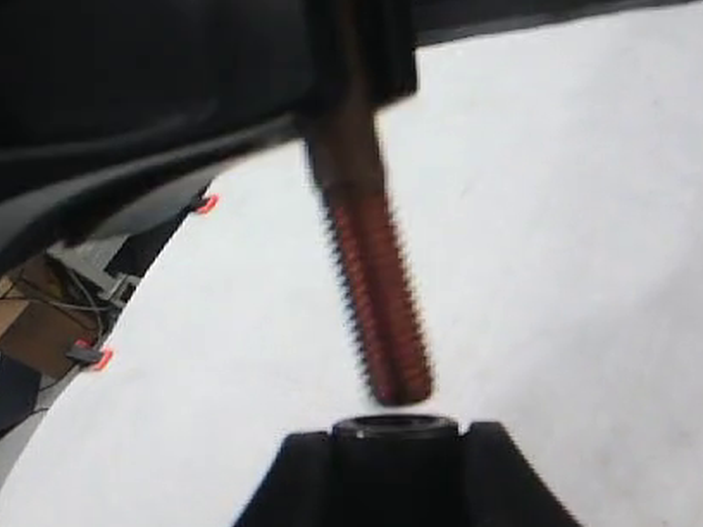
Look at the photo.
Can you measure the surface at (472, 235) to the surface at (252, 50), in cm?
about 37.3 centimetres

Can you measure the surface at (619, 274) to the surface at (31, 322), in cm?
about 205.9 centimetres

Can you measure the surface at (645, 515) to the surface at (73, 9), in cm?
about 28.0 centimetres

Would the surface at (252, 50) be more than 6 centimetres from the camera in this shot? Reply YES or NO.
YES

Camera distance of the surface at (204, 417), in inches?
about 21.3 inches

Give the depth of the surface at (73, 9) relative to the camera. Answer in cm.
about 11.6 centimetres

